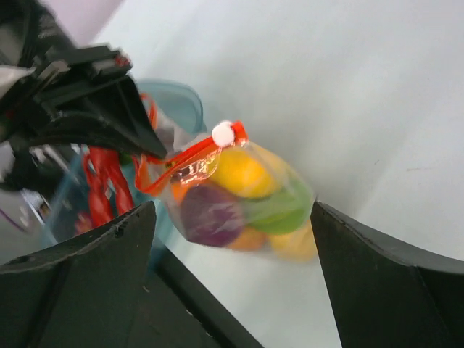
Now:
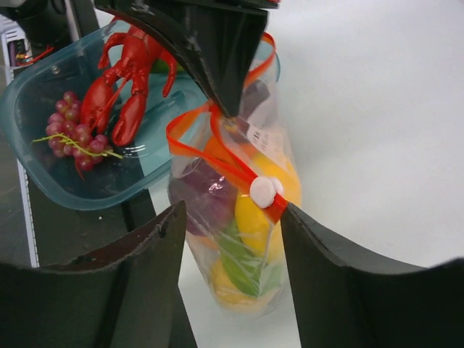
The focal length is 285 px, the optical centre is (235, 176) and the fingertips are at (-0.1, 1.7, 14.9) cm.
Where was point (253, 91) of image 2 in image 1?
[163, 132]
